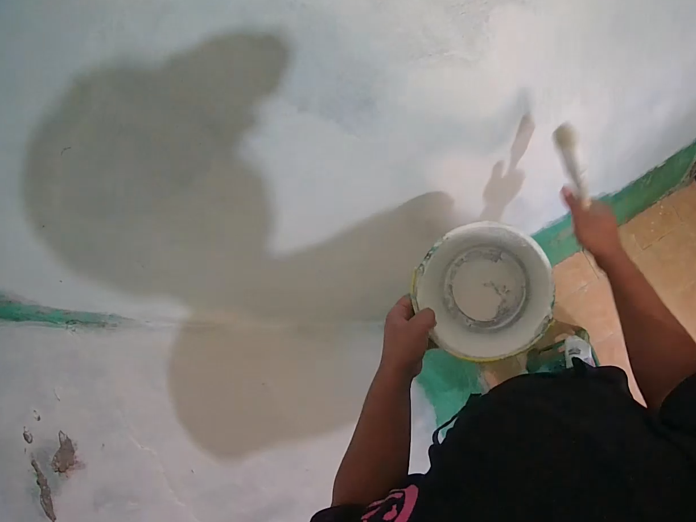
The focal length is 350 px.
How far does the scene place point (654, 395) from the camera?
300 mm

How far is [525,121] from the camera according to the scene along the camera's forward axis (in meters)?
0.500

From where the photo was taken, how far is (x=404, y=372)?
1.388ft

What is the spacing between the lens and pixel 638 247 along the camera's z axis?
55.98 inches

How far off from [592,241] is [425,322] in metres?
0.251

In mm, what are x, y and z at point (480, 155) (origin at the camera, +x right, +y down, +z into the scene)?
(222, -187, 558)

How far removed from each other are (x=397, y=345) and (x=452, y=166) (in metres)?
0.328

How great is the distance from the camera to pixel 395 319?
45.3 centimetres

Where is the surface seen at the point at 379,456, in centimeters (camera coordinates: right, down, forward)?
(3.0, 25.2, 40.4)

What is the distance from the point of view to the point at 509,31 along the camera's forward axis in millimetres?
321

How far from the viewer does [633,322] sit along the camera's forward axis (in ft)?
1.099

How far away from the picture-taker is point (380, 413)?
418 millimetres

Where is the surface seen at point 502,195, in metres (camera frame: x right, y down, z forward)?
(0.338, -0.151, 0.716)

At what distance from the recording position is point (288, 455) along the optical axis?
71.0cm
